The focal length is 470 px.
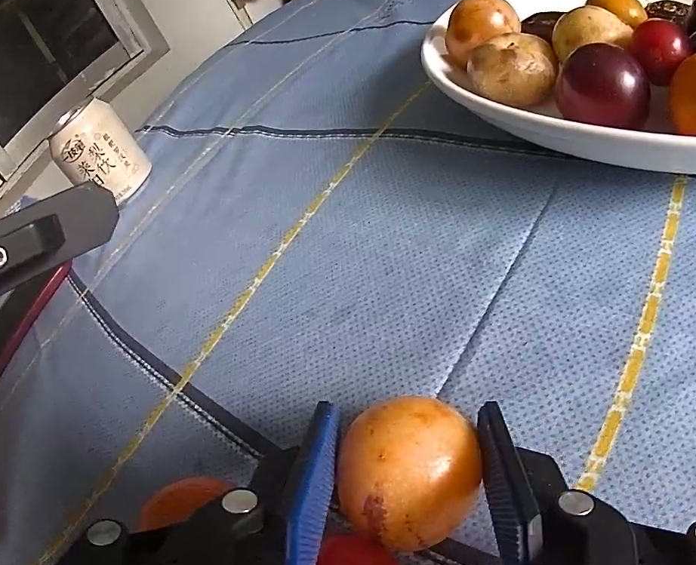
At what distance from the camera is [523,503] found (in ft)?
0.240

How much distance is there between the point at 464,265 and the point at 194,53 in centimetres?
145.6

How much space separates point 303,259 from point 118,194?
0.756 ft

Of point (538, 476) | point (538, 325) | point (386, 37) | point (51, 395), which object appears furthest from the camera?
point (386, 37)

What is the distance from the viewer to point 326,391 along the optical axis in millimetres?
159

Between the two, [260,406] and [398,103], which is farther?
[398,103]

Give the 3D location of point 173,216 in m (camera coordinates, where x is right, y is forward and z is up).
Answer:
(-0.118, 0.296, 0.044)

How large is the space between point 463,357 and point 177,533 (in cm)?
10.2

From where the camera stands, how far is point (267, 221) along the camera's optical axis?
0.239 m

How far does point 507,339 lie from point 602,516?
0.080 m

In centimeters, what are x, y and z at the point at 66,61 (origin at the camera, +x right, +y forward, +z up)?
(-90.4, 114.5, 68.6)

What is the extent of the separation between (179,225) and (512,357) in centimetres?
22.6

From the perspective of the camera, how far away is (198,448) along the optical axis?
16.5cm

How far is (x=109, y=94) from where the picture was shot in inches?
45.88

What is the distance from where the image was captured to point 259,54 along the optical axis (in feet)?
1.530

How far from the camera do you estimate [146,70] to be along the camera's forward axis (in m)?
1.216

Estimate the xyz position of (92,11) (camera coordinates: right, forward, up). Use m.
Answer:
(-0.816, 1.097, 0.826)

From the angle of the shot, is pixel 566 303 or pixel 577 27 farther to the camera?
pixel 577 27

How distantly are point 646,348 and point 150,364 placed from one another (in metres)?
0.208

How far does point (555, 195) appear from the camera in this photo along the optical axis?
17.0 cm

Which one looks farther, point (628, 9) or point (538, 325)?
point (628, 9)

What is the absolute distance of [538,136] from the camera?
0.515ft

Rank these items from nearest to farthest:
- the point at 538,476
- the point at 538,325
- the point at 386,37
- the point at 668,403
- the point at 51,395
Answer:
the point at 538,476, the point at 668,403, the point at 538,325, the point at 51,395, the point at 386,37
